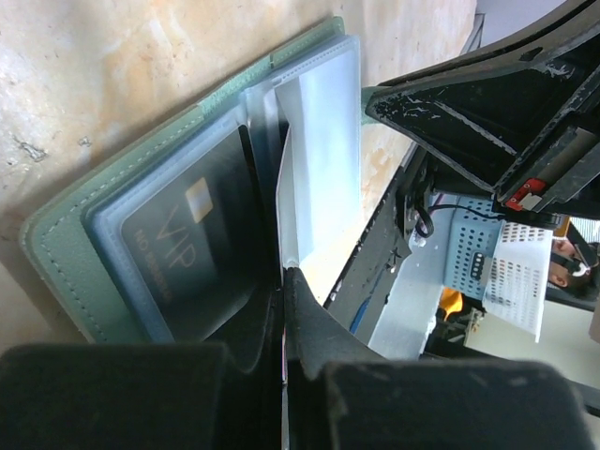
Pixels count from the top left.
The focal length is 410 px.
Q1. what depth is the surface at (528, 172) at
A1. The camera depth at the surface at (528, 172) is 190 mm.

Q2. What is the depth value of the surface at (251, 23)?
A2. The camera depth at the surface at (251, 23) is 133 mm.

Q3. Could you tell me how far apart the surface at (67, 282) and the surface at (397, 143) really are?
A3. Between the surface at (67, 282) and the surface at (397, 143), the distance is 290 mm.

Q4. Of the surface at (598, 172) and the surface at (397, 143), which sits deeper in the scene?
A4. Of the surface at (598, 172) and the surface at (397, 143), the one with the larger depth is the surface at (397, 143).

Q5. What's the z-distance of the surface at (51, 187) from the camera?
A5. Along the camera's viewing axis, the surface at (51, 187) is 84 mm out.

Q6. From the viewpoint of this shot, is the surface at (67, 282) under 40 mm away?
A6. Nope

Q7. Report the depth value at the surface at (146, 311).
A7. The camera's distance to the surface at (146, 311) comes out to 102 mm.

